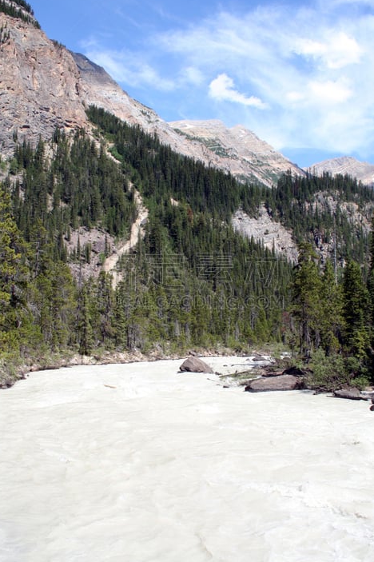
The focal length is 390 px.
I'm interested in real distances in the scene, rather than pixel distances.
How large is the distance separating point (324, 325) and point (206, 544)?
3487cm

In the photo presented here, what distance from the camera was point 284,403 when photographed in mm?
15930

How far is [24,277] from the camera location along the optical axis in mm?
31587

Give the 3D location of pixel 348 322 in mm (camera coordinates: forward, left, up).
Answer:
(33695, -14123, -3655)

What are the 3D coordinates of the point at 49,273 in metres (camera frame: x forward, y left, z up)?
(48.69, 17.28, 0.99)

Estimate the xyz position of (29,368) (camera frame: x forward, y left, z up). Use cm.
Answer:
(3345, 1368, -756)

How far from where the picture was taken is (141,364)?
4700 centimetres

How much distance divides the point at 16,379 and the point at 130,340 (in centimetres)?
4037

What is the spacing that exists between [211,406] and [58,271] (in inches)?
1620

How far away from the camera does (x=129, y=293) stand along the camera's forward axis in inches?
2952

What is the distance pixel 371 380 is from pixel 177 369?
2023 cm

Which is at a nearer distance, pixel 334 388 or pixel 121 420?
pixel 121 420

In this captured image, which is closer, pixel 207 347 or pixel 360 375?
pixel 360 375

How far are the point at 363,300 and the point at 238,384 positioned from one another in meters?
16.2

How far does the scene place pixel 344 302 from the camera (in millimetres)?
35729

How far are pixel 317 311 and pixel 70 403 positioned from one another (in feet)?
87.2

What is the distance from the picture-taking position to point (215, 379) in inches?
1050

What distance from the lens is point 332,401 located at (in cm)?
1586

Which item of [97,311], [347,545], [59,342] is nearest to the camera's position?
[347,545]

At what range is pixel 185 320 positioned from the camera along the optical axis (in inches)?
3139

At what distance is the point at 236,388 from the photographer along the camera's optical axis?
873 inches

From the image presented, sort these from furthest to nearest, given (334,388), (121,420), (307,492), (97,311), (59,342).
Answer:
(97,311), (59,342), (334,388), (121,420), (307,492)

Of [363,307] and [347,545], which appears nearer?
[347,545]
